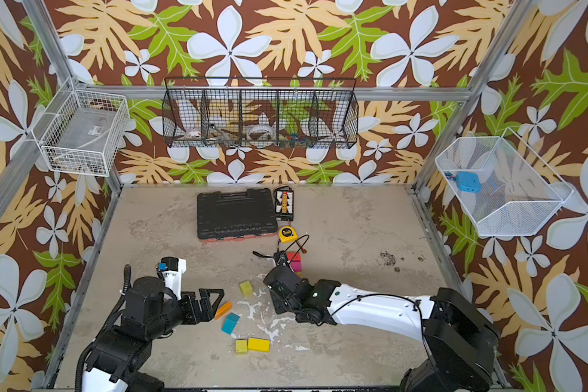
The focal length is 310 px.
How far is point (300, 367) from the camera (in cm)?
82.0
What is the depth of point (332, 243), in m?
1.061
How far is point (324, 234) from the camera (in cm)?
108.8
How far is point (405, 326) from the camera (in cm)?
49.0
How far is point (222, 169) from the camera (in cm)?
121.8
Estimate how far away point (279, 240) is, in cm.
104.9
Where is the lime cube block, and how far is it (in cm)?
(246, 287), 93.6 cm
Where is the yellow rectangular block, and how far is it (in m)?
(261, 345), 0.844 m
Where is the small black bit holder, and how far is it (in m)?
(283, 196), 1.168 m
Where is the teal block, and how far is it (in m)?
(231, 321), 0.871 m
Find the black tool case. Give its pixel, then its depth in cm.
(249, 215), 109.2 cm
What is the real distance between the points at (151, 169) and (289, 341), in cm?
80.0
